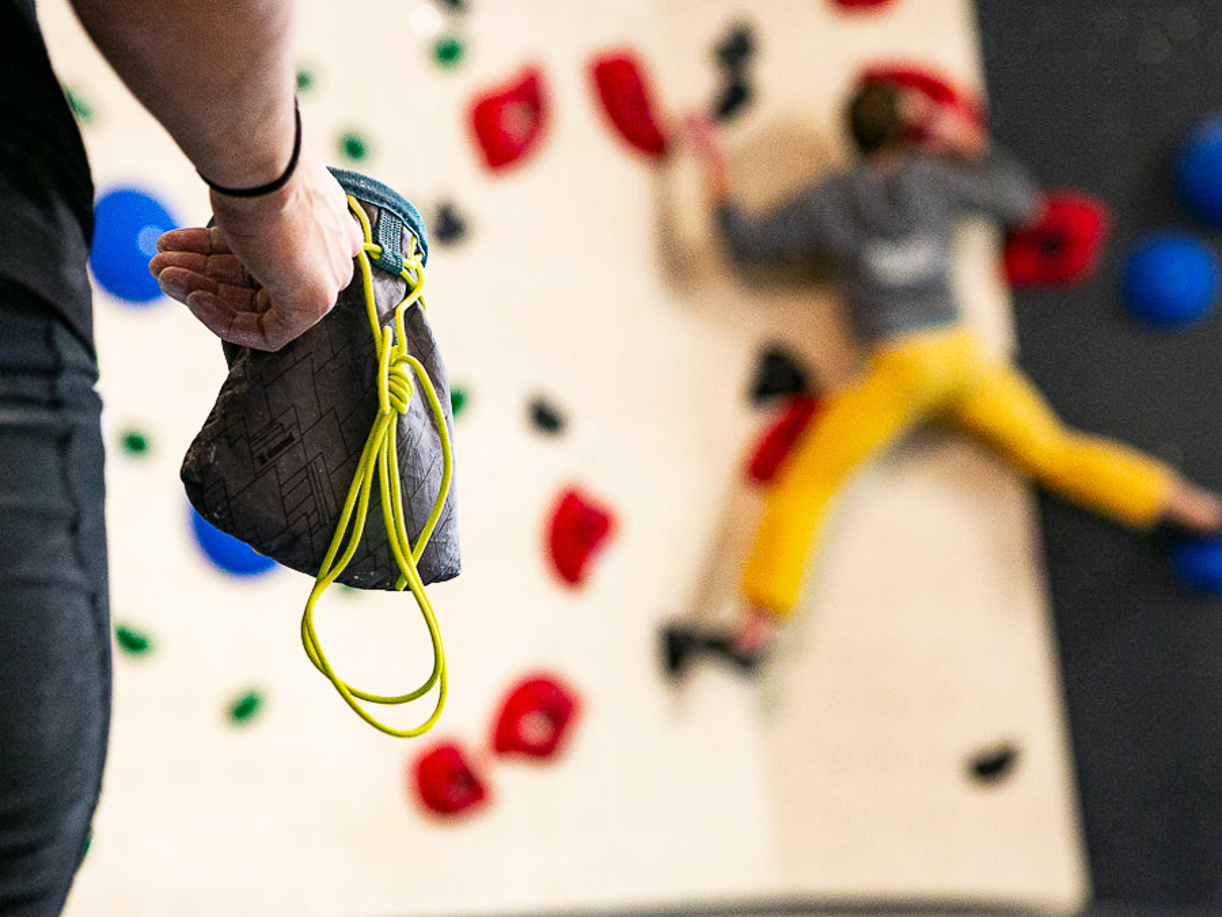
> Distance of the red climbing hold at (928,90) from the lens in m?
About 4.62 m.
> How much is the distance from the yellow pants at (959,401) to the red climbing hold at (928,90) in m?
About 0.82 m.
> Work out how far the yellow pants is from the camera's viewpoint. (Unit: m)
About 4.47 m.
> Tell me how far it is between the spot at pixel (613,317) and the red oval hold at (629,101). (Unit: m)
About 0.57 m.
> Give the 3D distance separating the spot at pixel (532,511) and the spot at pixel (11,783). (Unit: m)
About 1.97 m.
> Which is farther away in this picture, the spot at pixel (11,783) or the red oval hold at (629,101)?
The red oval hold at (629,101).
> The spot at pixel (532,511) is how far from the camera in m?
About 4.02 m.
